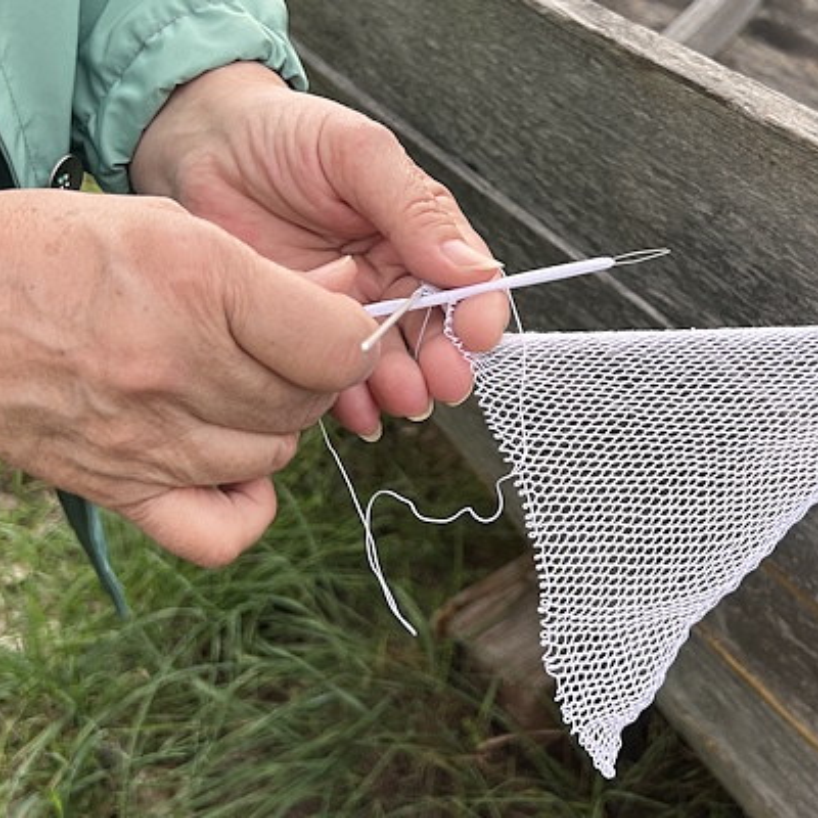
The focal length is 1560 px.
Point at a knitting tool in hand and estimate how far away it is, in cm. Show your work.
Position in the image: (495, 285)
Opposite edges: (369, 313), (663, 248)
Size in pixels = √((663 - 369)² + (313 - 248)²) = 301 px
Real size ≈ 9.5 cm
Distance from the camera = focal length · real size / size in pixels = 1560 · 9.5 / 301 = 49.2 cm
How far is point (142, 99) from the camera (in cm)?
51.9
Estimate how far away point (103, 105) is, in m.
0.523
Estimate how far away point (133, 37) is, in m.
0.514
